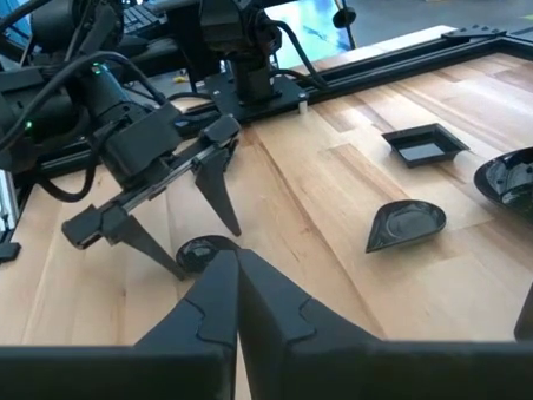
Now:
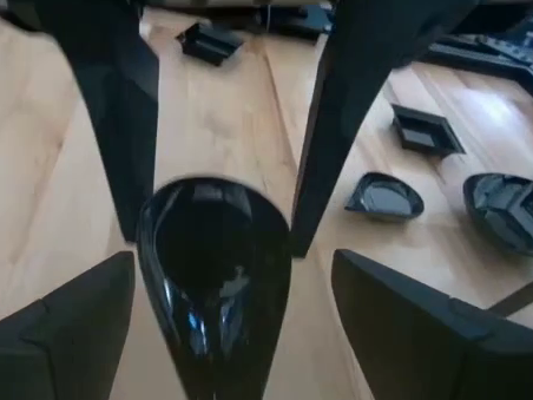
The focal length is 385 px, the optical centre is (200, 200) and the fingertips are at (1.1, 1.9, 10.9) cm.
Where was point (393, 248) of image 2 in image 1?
[434, 266]
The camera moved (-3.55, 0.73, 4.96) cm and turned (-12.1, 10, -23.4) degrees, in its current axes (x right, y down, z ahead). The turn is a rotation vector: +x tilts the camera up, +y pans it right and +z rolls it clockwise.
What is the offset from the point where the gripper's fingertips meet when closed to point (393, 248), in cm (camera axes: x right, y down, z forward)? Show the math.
In image 1: (434, 266)
Lens distortion: small
Corrected for the turn = (434, 266) rotated by (12.1, -10, 23.4) degrees = (322, 249)
Disparity in x = 322 - 393 = -71 px
Pixels from centre = 322 - 200 = 122 px
Depth = (focal length · move right - pixels from centre · move ahead) / disparity = (385 · (-3.55) - 122 · 4.96) / (-71) = (-1366.75 - 605.12) / (-71) = -1971.87 / (-71) = 27.8 cm
Right of the camera = (x - centre x) · depth / focal length = (393 - 200) · 27.8 / 385 = 13.9 cm
Down from the camera = (y - centre y) · depth / focal length = (248 - 200) · 27.8 / 385 = 3.5 cm
From the fingertips = (right, down, depth) - fingertips = (13.9, 3.5, 27.8) - (1.1, 1.9, 10.9) = (12.8, 1.6, 16.9) cm
Between the fingers? no
